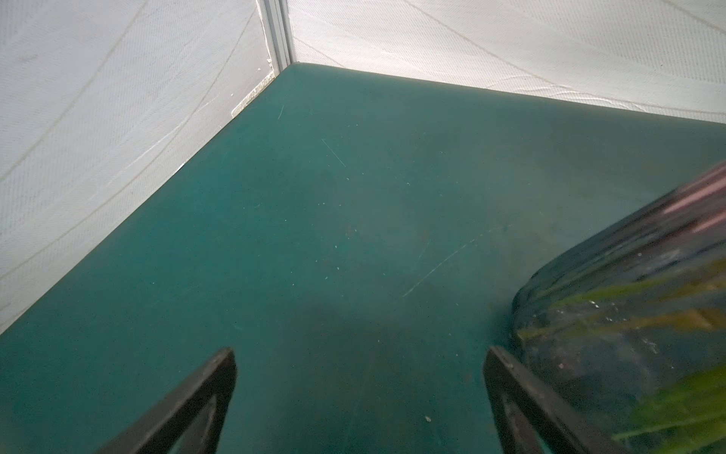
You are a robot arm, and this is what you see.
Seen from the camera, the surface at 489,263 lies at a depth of 19.3 cm.
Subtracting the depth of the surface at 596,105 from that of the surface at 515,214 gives -10.8 cm.
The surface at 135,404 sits 14.4 cm from the camera.
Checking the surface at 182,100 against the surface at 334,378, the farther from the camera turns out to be the surface at 182,100.
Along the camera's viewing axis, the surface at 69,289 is 18.7 cm out.
